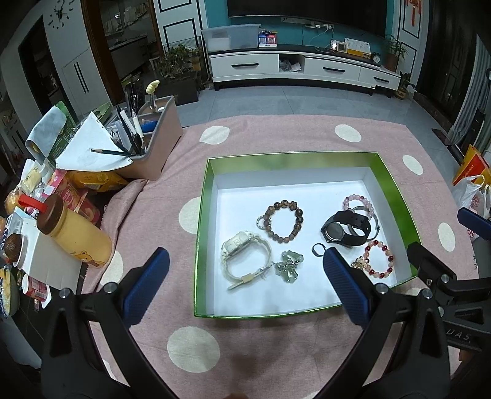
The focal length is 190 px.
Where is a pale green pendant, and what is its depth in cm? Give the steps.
Location: (288, 265)
Edge pixels: (282, 278), (292, 251)
Span in the image = √((292 - 282)² + (278 - 251)²) = 29 px
Physical span ≈ 3.7 cm
Depth = focal length · physical span / span in the image = 190 · 3.7 / 29 = 24.2 cm
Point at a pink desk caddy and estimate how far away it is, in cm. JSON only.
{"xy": [156, 144], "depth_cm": 32.9}
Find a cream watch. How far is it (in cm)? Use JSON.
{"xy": [245, 255], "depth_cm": 24.8}
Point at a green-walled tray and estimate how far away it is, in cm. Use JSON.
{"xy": [205, 215], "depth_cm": 22.4}
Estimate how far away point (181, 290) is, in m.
0.222
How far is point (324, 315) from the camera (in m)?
0.189
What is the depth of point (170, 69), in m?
1.384
